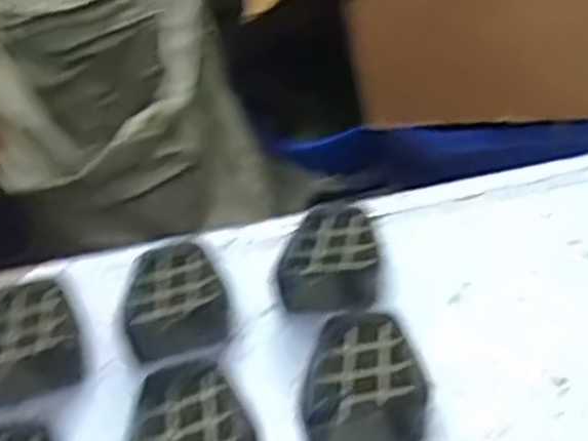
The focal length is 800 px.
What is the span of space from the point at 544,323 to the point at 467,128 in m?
0.578

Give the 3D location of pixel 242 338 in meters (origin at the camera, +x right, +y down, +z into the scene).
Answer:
(-0.039, 0.090, 0.608)

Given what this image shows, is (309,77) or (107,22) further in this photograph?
(309,77)

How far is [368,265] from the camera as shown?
0.614 m

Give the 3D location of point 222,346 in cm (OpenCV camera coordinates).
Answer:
(-5.4, 9.5, 60.4)

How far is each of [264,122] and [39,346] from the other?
1274 millimetres

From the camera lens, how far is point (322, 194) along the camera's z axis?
1740 millimetres

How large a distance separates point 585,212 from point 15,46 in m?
1.042

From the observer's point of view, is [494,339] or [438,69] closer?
[494,339]

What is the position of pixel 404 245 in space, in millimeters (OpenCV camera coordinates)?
(90, 21, 648)

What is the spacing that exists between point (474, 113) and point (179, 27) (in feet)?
1.698

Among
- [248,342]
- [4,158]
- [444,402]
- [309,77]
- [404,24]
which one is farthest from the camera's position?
[309,77]

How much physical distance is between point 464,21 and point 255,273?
550 mm

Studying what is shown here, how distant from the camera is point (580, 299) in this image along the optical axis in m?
0.606

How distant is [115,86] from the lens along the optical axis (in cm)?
146.1

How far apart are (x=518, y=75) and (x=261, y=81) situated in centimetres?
70.7

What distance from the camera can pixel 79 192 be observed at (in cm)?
127.7

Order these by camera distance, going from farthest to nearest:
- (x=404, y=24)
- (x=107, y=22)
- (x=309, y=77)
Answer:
(x=309, y=77), (x=107, y=22), (x=404, y=24)

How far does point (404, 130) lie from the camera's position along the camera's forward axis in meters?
1.160

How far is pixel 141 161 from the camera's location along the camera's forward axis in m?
1.267

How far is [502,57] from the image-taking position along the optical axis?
1082mm

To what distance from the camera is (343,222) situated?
2.188ft

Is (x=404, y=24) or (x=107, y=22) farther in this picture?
(x=107, y=22)
